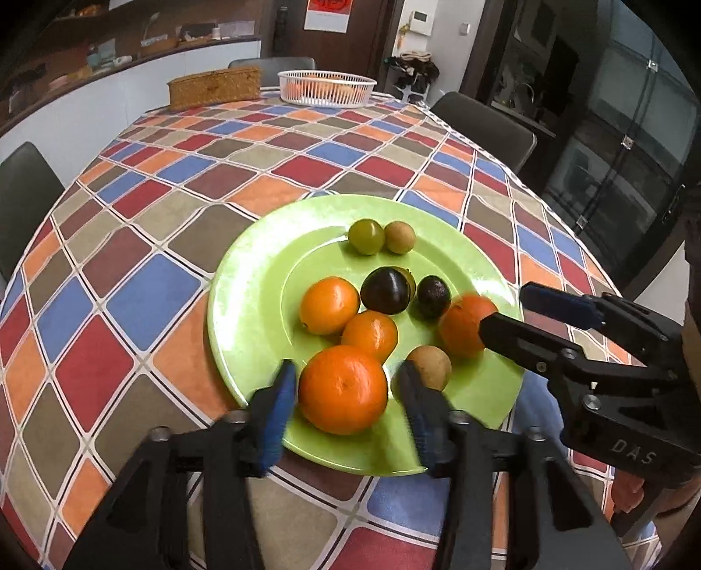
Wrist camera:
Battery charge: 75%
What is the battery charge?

75%

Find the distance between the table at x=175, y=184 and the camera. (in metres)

0.250 meters

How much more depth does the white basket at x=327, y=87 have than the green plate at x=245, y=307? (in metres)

0.337 meters

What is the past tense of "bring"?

Brought

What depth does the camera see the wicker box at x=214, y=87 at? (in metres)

0.462 meters

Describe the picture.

Black grippers are close to a plate of round, fruit-like items on a table with a colorful diamond-patterned covering.

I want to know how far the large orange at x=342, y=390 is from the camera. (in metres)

0.096 meters

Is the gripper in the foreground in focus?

No, the gripper jaws nearest the camera look blurry.

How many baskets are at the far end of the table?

Two baskets

